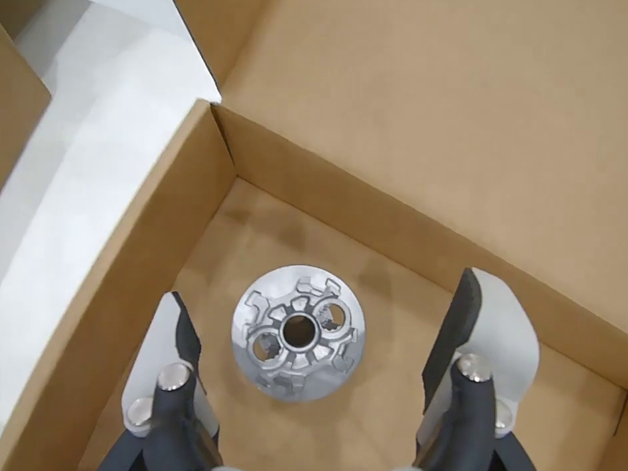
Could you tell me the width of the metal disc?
approx. 5.7 cm
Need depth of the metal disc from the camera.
approx. 13.3 cm
